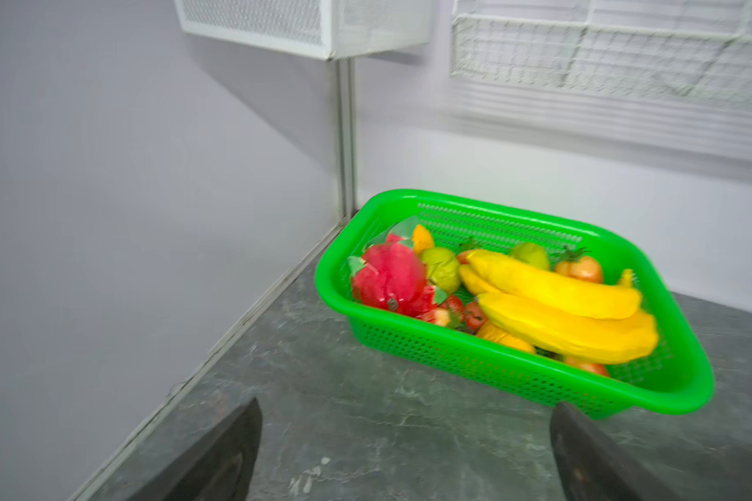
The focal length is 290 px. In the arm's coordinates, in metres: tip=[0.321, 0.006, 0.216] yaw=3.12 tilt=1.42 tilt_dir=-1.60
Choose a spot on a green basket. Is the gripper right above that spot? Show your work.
Green basket: at (451, 213)
Going straight down, the gripper lands: below the picture
Offset right in the picture ≈ 0.100 m
Offset up in the picture ≈ 0.365 m
Picture right, in the arm's axes = (cos(yaw), sin(yaw)) = (cos(3.12), sin(3.12)) = (-1.000, 0.022)
Picture up, in the arm's axes = (-sin(yaw), cos(yaw)) = (-0.022, -1.000)
Move = offset right · picture right + offset up · picture up = 0.100 · (-1.000, 0.022) + 0.365 · (-0.022, -1.000) = (-0.108, -0.363) m
Goal = tip + move = (0.321, 0.006) + (-0.108, -0.363) = (0.213, -0.357) m
Distance to move = √((-0.108)² + (-0.363)²) = 0.379 m
Lined up (within 0.02 m)? 0.379 ≥ 0.02, so no
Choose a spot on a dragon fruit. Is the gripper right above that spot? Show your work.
Dragon fruit: at (390, 286)
Going straight down, the gripper lands: below the picture
Offset right in the picture ≈ 0.004 m
Offset up in the picture ≈ 0.185 m
Picture right, in the arm's axes = (cos(yaw), sin(yaw)) = (cos(3.12), sin(3.12)) = (-1.000, 0.022)
Picture up, in the arm's axes = (-sin(yaw), cos(yaw)) = (-0.022, -1.000)
Move = offset right · picture right + offset up · picture up = 0.004 · (-1.000, 0.022) + 0.185 · (-0.022, -1.000) = (-0.008, -0.185) m
Goal = tip + move = (0.321, 0.006) + (-0.008, -0.185) = (0.313, -0.179) m
Distance to move = √((-0.008)² + (-0.185)²) = 0.185 m
Lined up (within 0.02 m)? 0.185 ≥ 0.02, so no
